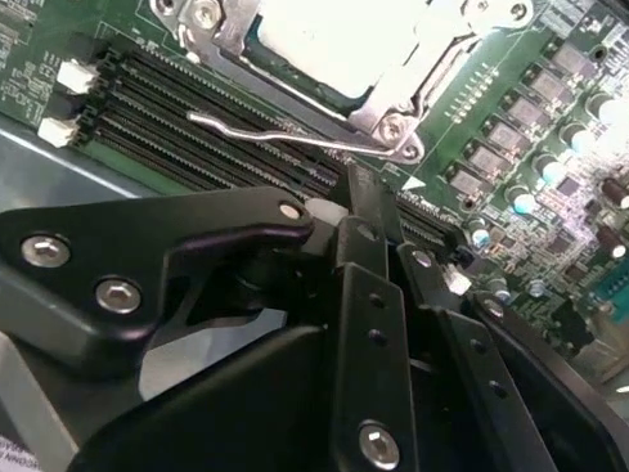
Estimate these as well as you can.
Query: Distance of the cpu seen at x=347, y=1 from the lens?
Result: The distance from the camera to the cpu seen at x=347, y=1 is 6 inches.
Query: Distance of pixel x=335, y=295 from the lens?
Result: The camera sees pixel x=335, y=295 at a depth of 4 inches.
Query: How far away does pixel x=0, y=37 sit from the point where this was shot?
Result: Pixel x=0, y=37 appears at a camera distance of 6 inches.
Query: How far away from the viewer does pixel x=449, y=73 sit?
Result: The depth of pixel x=449, y=73 is 6 inches.
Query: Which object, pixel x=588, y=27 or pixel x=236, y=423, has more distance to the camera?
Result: Of pixel x=588, y=27 and pixel x=236, y=423, the camera is farther from pixel x=588, y=27.
